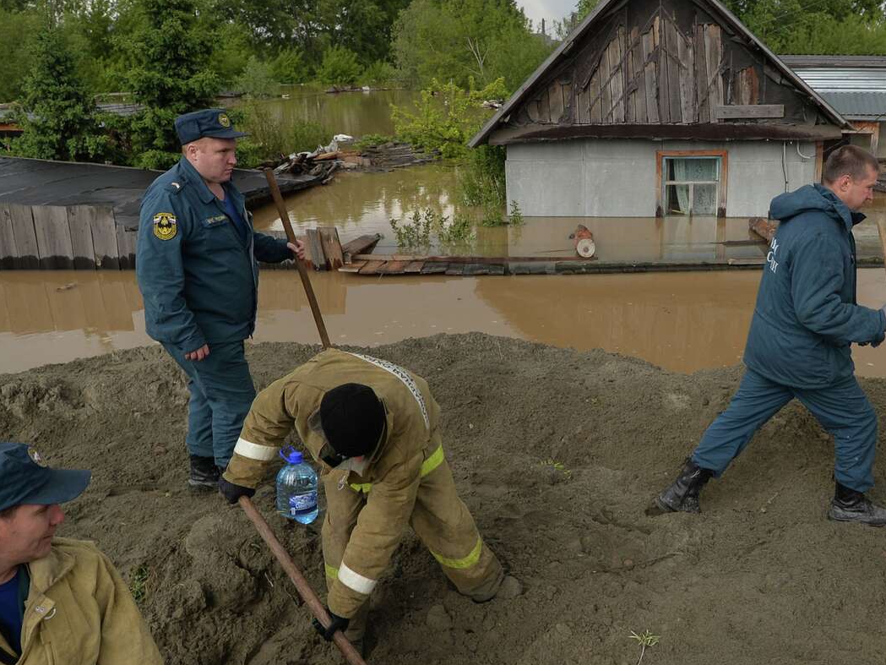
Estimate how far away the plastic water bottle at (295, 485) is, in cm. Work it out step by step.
Edges: (293, 447), (297, 523)
Actual size ≈ 39.0 cm
Size in pixels = sqrt((297 - 293)^2 + (523 - 447)^2) = 76 px
Focal length ≈ 880 px
Depth = focal length * actual size / size in pixels = 880 * 39.0 / 76 = 451.6 cm
